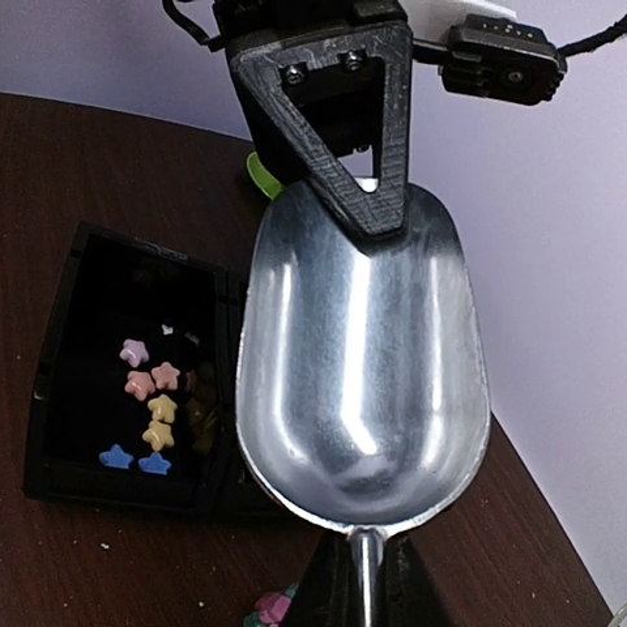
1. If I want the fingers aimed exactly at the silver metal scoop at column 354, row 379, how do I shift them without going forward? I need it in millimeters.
left 3 mm, up 25 mm
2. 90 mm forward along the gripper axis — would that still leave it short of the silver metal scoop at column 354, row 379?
no
